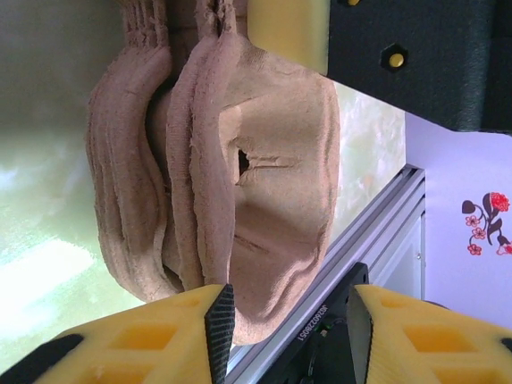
I need to center on the brown cup carrier at pixel [213, 134]. Shift left or right?
(A) right
(B) left
(B)
Determine the axial distance between the fingertips and the brown cup carrier at pixel [213, 134]. Answer in centimeters.
1.6 centimeters
vertical distance from gripper axis to the brown cup carrier at pixel [213, 134] (end-effector frame)?
(A) 3.5 centimeters up
(B) 3.5 centimeters down
(A)
